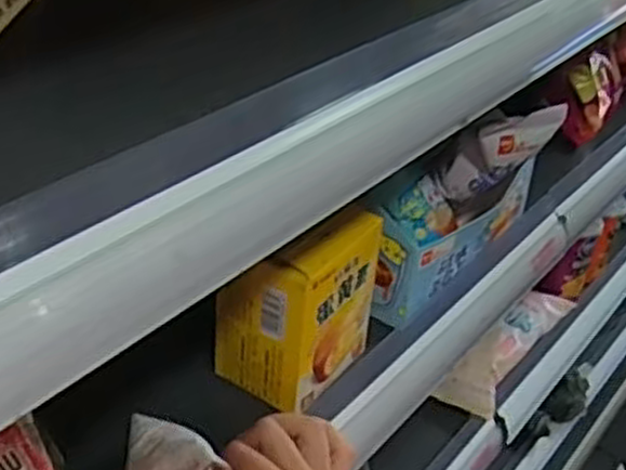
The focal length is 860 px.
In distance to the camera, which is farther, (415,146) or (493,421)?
(493,421)

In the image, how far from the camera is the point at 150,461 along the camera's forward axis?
0.43 meters

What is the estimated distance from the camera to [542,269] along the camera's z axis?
0.75m

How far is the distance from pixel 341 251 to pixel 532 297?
0.60m

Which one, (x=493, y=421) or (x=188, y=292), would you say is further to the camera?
(x=493, y=421)

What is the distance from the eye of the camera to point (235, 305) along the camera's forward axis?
51.3 centimetres

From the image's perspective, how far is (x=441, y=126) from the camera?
44.6cm

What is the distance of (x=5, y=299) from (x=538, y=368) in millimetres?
826

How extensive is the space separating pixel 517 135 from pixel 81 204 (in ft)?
1.37

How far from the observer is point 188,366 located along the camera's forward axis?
21.36 inches

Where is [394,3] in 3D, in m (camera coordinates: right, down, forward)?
(0.057, -0.162, 0.603)

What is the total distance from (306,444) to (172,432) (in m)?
0.08

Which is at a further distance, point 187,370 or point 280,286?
point 187,370

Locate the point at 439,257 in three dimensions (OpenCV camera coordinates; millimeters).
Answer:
(88, 15, 601)

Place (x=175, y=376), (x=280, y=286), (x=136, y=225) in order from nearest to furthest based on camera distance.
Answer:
(x=136, y=225) → (x=280, y=286) → (x=175, y=376)

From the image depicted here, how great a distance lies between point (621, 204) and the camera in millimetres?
1110

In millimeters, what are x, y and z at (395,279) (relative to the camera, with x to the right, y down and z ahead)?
(56, 31, 591)

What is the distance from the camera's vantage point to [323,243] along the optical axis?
1.621 ft

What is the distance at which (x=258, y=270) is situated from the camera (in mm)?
492

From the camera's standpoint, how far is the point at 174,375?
1.746ft

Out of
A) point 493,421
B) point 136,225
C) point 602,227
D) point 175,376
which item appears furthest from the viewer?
point 602,227

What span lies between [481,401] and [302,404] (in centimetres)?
40.9

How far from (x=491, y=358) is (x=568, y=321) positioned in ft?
0.58
